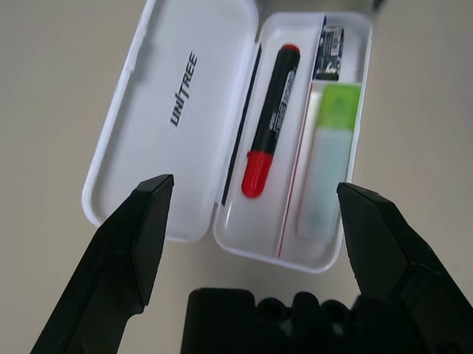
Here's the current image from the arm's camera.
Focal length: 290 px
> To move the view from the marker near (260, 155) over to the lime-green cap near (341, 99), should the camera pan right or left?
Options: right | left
right
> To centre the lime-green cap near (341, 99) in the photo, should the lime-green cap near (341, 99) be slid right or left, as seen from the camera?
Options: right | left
left
